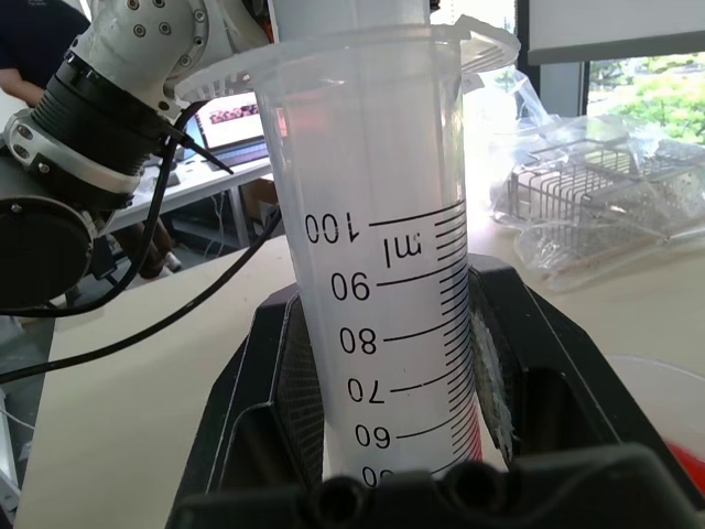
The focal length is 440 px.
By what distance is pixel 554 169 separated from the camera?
1.639 feet

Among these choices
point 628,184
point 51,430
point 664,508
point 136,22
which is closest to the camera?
point 664,508

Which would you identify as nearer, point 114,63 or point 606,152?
point 114,63

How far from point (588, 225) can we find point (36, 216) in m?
0.453

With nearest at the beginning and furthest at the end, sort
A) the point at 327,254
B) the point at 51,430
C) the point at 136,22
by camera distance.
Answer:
the point at 327,254
the point at 136,22
the point at 51,430

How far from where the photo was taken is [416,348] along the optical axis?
75 mm

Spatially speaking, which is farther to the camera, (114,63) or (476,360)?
(114,63)

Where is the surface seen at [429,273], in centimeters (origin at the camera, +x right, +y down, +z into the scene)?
(1.3, 0.2, 7.2)

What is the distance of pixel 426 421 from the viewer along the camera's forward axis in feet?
0.255

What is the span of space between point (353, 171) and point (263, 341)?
31mm

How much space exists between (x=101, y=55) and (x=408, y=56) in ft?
0.641

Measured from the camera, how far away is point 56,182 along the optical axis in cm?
21.6

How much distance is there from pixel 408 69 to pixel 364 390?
5.4 cm

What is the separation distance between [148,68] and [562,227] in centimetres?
39.9

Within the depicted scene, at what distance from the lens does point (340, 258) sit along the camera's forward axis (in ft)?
0.233

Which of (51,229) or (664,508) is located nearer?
(664,508)

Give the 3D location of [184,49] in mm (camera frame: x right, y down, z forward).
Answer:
(-78, -103, 208)

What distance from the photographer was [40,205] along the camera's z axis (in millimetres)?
206

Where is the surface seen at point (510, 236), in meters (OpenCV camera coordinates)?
(0.182, -0.030, 0.485)

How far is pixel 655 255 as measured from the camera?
0.459 meters

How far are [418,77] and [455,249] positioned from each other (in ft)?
0.093

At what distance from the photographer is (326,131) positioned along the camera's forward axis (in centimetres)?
6.7

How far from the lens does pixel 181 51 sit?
20.8 centimetres
